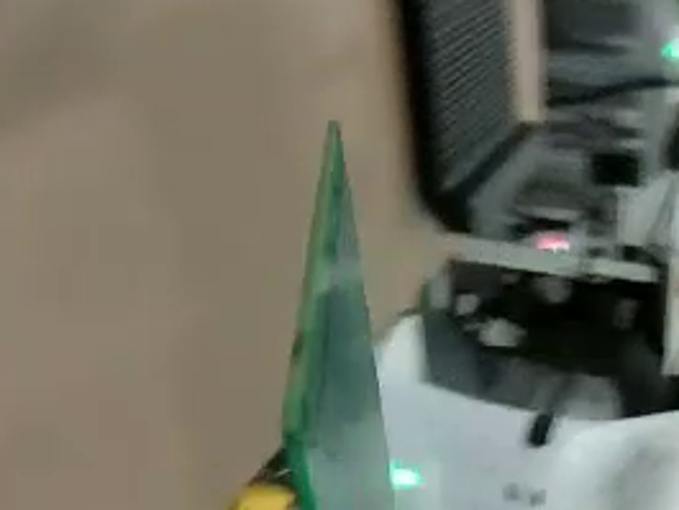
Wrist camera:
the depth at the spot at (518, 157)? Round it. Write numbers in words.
seventy-nine centimetres
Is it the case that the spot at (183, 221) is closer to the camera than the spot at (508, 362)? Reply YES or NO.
YES
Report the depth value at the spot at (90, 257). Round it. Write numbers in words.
forty-two centimetres
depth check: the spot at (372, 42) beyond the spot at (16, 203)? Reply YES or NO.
YES
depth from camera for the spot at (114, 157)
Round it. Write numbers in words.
forty-three centimetres
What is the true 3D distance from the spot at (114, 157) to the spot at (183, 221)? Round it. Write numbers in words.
six centimetres
